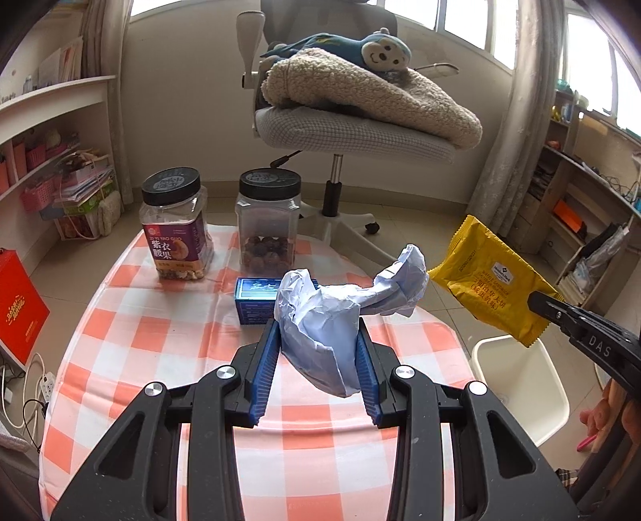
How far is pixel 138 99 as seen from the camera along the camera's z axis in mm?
747

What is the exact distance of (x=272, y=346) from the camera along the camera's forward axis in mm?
99

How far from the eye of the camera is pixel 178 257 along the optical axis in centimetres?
34.2

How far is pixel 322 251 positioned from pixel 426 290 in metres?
0.53

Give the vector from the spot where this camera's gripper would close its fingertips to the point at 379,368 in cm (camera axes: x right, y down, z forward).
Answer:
(2.2, 0.1, -5.2)

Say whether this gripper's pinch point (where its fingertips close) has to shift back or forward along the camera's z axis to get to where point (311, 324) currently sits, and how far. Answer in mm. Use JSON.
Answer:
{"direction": "back", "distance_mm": 22}

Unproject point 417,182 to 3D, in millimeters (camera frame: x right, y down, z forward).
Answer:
(580, -473, 1266)

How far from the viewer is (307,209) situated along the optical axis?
946 millimetres

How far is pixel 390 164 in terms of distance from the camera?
1.19 meters

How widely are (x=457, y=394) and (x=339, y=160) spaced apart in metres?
0.71

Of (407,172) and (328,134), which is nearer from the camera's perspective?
(328,134)

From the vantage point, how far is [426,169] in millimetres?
1218

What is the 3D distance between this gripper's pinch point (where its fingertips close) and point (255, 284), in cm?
19.8

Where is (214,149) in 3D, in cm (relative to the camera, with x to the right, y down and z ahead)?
(-48.7, -55.6, 102.7)

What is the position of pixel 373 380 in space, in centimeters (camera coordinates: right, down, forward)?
(1.9, 3.8, 7.4)

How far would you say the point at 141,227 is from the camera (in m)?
0.92

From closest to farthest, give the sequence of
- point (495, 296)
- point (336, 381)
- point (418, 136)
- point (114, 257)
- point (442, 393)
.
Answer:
point (442, 393) → point (336, 381) → point (495, 296) → point (418, 136) → point (114, 257)

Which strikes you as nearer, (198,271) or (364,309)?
(364,309)

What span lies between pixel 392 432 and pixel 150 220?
0.42m

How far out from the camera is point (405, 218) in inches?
48.86

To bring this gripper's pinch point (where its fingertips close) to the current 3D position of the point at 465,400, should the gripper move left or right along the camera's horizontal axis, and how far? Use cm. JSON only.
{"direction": "right", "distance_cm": 4.8}

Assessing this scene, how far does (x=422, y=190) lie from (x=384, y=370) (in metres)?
1.44

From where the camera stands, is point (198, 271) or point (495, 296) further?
point (198, 271)

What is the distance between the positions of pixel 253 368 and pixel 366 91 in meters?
0.47

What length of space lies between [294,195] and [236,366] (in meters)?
0.30

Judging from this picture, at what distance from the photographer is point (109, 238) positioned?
84.4cm

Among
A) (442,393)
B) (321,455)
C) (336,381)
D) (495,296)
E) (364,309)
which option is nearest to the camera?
(442,393)
